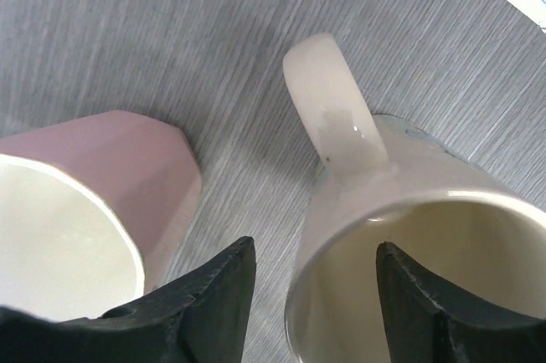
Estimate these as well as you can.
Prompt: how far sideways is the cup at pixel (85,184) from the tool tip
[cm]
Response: 7.6 centimetres to the left

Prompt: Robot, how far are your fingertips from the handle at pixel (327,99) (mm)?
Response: 67 millimetres

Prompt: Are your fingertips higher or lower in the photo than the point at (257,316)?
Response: higher

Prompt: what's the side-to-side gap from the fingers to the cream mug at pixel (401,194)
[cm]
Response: 2.4 centimetres to the right

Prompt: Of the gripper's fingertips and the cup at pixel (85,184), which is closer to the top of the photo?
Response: the cup at pixel (85,184)

